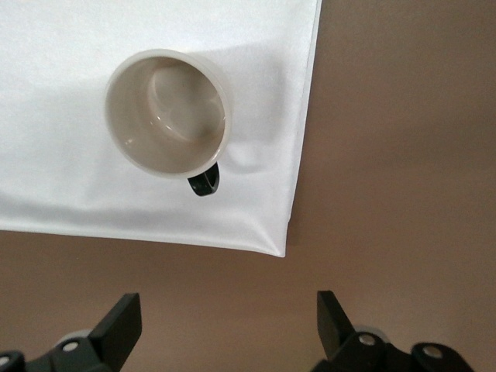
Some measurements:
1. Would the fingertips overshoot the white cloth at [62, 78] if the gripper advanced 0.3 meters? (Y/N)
Y
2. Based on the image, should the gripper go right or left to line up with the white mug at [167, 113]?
left
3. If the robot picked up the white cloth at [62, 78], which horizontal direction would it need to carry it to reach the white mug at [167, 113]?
right
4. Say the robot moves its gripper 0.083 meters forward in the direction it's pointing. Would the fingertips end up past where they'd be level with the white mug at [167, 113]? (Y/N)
N
